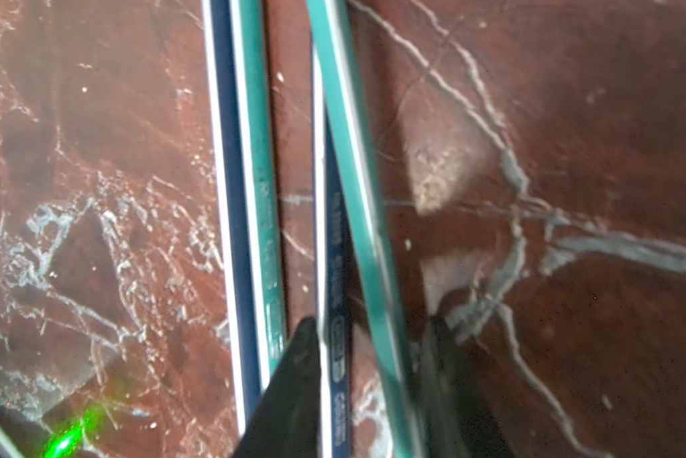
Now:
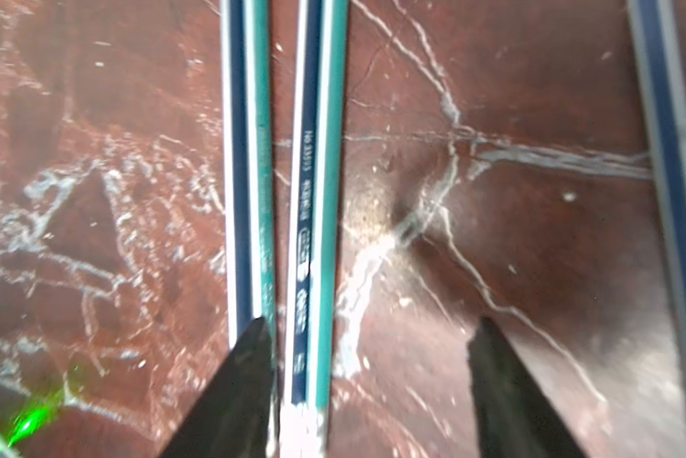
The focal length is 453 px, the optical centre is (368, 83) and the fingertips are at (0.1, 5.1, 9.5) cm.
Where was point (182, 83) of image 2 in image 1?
[172, 117]
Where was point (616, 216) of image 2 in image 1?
out of view
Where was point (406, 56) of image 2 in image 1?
[448, 95]
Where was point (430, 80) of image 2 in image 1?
[485, 131]
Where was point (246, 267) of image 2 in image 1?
[252, 342]
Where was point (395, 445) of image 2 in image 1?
out of view
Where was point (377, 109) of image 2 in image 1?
[410, 165]
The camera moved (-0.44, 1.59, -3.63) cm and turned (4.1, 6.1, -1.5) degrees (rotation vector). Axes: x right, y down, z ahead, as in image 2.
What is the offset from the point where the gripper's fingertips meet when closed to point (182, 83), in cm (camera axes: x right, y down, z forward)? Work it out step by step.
In image 1: (172, 117)
Lens distortion: small
Corrected for the turn = (172, 117) rotated by (-4.1, -6.1, 1.5) degrees = (109, 146)
Disparity in x = 109 − 182 = -73 px
Pixels from centre = 109 − 368 = -259 px
Depth = (focal length × move right − pixels from centre × move ahead) / disparity = (453 × (-0.44) − (-259) × (-3.63)) / (-73) = (-199.32 − 940.17) / (-73) = -1139.49 / (-73) = 15.6 cm
Right of the camera = (x − centre x) × depth / focal length = (182 − 368) × 15.6 / 453 = -6.4 cm
Down from the camera = (y − centre y) × depth / focal length = (83 − 83) × 15.6 / 453 = 0.0 cm
Offset = (right, down, depth) − fingertips = (-6.4, 0.0, 15.6) − (0.1, 5.1, 9.5) = (-6.5, -5.1, 6.1) cm
Is that point where the fingertips would close? no
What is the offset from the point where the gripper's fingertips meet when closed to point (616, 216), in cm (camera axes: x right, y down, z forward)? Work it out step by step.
In image 1: out of view, so can't triangulate
Depth by eye ≈ 10.9 cm
Right of the camera ≈ 6.0 cm
Down from the camera ≈ 3.0 cm
Offset = (right, down, depth) − fingertips = (6.0, 3.0, 10.9) − (0.1, 5.1, 9.5) = (5.9, -2.1, 1.4) cm
Is that point where the fingertips would close? no
